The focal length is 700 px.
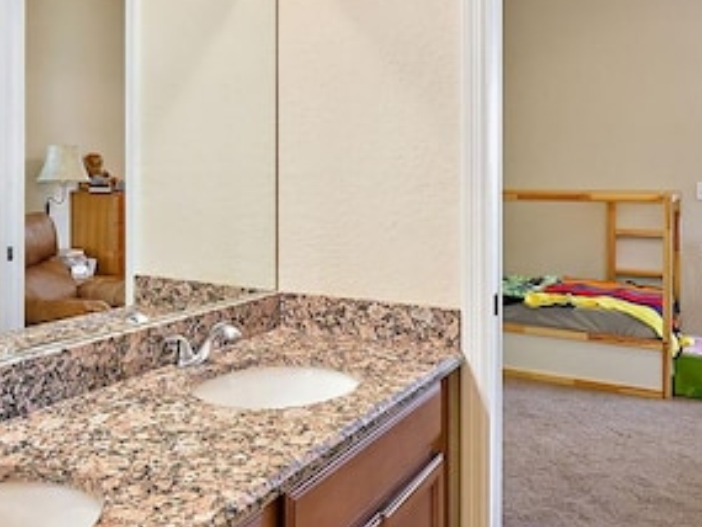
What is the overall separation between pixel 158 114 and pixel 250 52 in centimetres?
35

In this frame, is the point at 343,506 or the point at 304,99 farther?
the point at 304,99

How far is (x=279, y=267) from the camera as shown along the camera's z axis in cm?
202

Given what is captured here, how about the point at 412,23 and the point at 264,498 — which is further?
the point at 412,23

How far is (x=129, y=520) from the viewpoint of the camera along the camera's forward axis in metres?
0.89

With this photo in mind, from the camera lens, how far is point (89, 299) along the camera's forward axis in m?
1.55

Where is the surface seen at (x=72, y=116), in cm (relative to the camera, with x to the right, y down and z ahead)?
(-62, -32, 146)

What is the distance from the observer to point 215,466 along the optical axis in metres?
1.06

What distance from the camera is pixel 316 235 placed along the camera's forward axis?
196cm

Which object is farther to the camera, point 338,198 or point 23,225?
point 338,198

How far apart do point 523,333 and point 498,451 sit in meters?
2.61

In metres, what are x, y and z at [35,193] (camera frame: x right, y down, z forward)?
(-0.64, -0.14, 1.35)

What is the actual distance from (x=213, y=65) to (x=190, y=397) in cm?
95

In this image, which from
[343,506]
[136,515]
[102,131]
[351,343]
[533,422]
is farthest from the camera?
[533,422]

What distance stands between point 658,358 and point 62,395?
3.54 meters

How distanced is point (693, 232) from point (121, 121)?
4362 millimetres

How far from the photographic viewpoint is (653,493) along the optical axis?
292cm

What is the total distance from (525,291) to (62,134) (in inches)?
140

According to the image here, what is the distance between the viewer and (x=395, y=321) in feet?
6.13

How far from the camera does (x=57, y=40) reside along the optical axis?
1401mm

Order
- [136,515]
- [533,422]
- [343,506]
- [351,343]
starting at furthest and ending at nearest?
[533,422] > [351,343] > [343,506] > [136,515]

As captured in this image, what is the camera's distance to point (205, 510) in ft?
3.03

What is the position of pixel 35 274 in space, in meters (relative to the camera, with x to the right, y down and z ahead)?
(-0.65, 0.02, 1.38)
